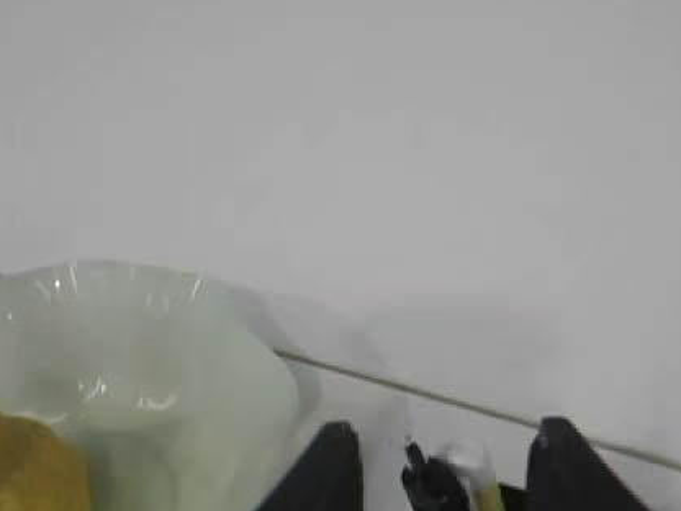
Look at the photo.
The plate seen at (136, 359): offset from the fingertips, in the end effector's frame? left: 0.139 m, down: 0.121 m and forward: 0.236 m
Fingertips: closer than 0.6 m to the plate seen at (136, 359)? yes
